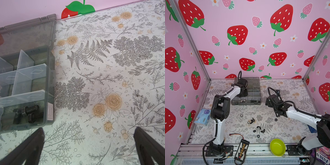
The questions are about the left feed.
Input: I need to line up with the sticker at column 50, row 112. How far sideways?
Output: The lateral move that lines the hand up with the sticker at column 50, row 112 is 8.5cm left.
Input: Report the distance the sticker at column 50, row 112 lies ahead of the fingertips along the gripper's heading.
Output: The axial distance from the jaws to the sticker at column 50, row 112 is 9.3cm.
